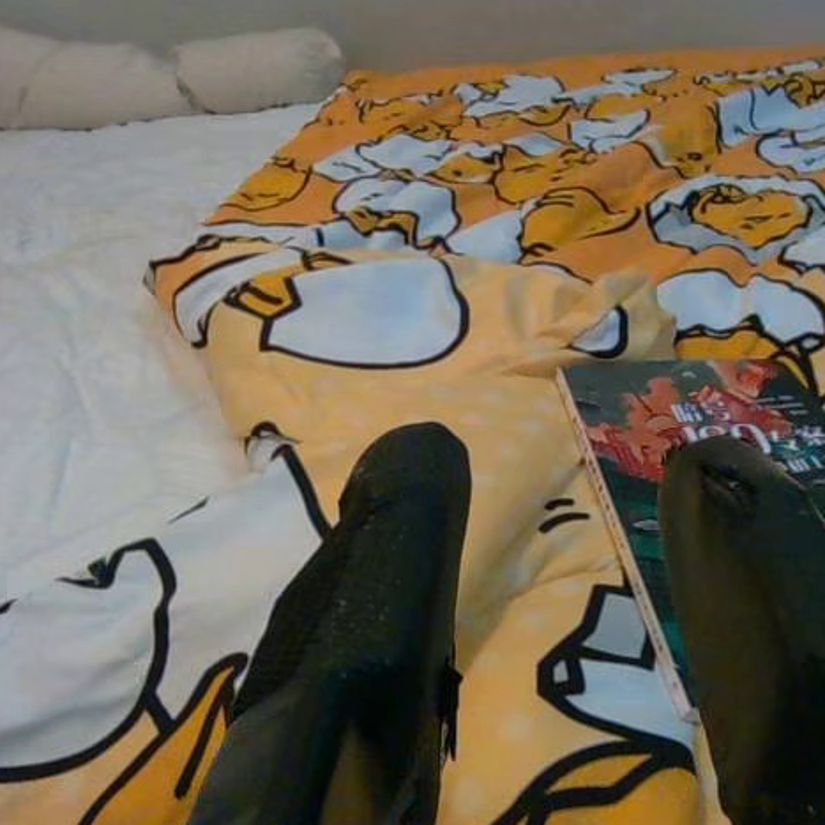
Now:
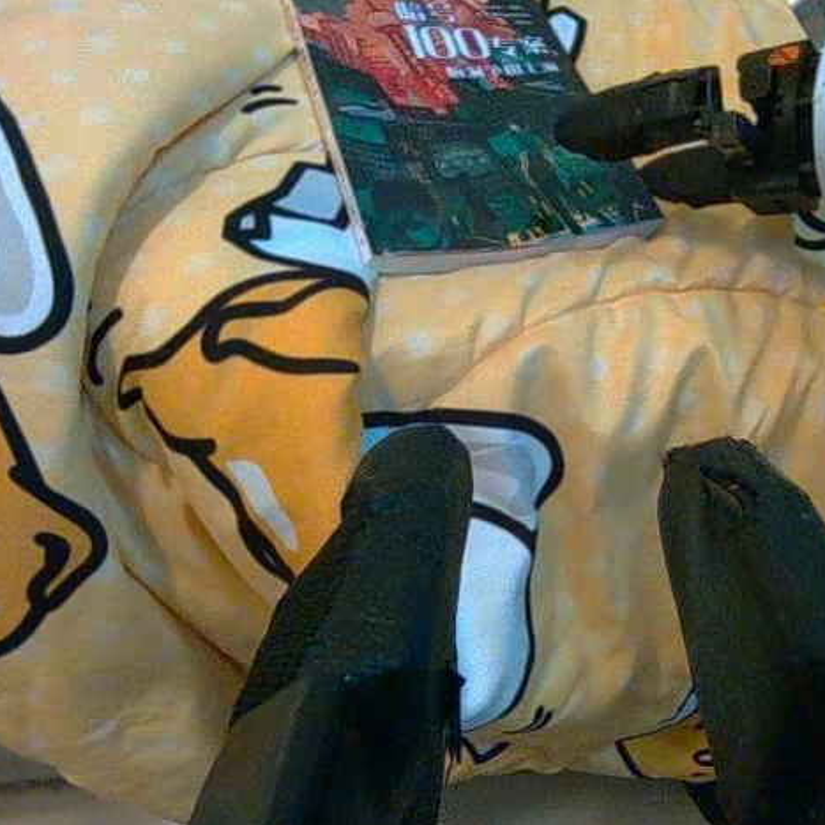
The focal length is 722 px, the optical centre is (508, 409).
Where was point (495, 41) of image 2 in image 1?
[774, 435]
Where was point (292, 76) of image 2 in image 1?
[582, 488]
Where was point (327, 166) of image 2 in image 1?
[626, 589]
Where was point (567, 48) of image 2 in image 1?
out of view
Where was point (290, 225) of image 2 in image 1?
[601, 670]
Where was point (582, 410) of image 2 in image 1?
out of view
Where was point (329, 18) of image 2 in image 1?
[614, 428]
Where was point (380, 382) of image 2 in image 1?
out of view
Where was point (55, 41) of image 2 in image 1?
hidden
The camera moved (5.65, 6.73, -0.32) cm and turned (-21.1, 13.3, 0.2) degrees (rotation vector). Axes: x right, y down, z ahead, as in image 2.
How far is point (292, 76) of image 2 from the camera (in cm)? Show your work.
In image 1: (582, 488)
Lens distortion: small
Corrected for the turn = (582, 488) rotated by (21.1, -13.3, -0.2) degrees = (411, 216)
Shift in y = 216 − 76 = 140 px
Pixels from centre = 216 − 409 = -193 px
Depth = (focal length × move down − pixels from centre × move ahead) / shift = (722 × 6.73 − (-193) × (-0.32)) / 140 = (4859.06 − 61.76) / 140 = 4797.3 / 140 = 34.3 cm
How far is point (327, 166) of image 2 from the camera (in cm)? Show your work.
In image 1: (626, 589)
Lens distortion: small
Corrected for the turn = (626, 589) rotated by (21.1, -13.3, -0.2) degrees = (455, 317)
Shift in y = 317 − 166 = 151 px
Pixels from centre = 317 − 409 = -92 px
Depth = (focal length × move down − pixels from centre × move ahead) / shift = (722 × 6.73 − (-92) × (-0.32)) / 151 = (4859.06 − 29.44) / 151 = 4829.62 / 151 = 32.0 cm
